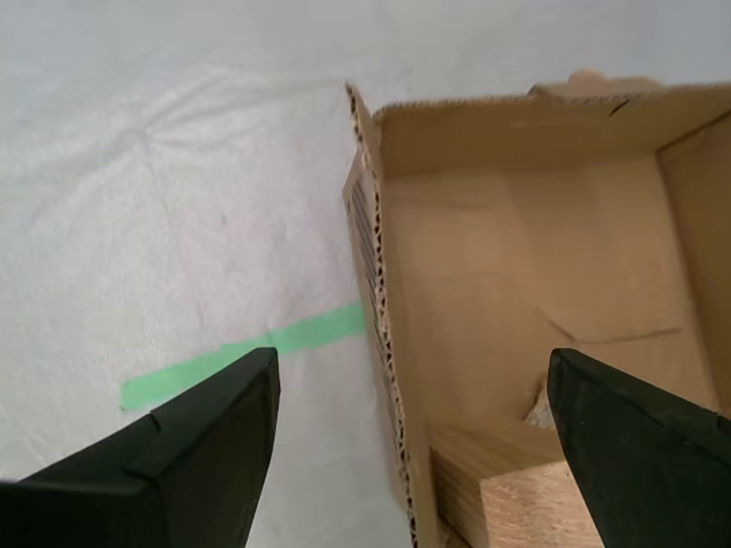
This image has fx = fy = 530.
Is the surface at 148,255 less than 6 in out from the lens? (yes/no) no
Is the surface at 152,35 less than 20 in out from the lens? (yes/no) yes
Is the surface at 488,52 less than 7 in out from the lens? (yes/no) no
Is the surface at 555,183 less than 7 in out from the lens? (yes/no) no
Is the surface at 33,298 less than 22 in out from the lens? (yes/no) yes
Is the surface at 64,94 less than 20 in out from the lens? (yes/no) yes
